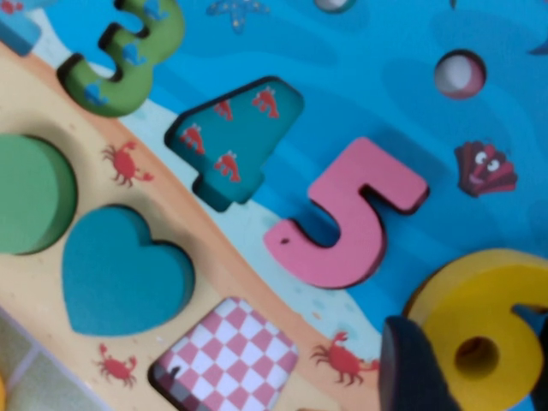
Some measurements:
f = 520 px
(1) In this picture, how far from the camera is the blue board at pixel (360, 69) (cm)?
Solution: roughly 13.3 cm
(2) Camera-to-surface at (82, 148) range (cm)?
Solution: roughly 14.6 cm
(3) I'd like to know the distance between the surface at (82, 148) and the blue board at pixel (360, 69). Report lengths in cm.
Solution: roughly 7.9 cm
(4) Not the pixel distance, the real one: how far is the surface at (136, 37) from the surface at (327, 163) (cm)?
Solution: roughly 6.5 cm
(5) The surface at (531, 175) or the surface at (136, 37), farther from camera?
Solution: the surface at (136, 37)
(6) Tell me the distance between the surface at (229, 296) and the surface at (531, 175). Report lengths in cm.
Solution: roughly 8.1 cm
(7) please estimate depth for the surface at (475, 172)
Report lengths in cm.
Solution: roughly 12.7 cm
(8) At what distance from the camera does the surface at (229, 296) appear (cm)?
Solution: roughly 13.7 cm
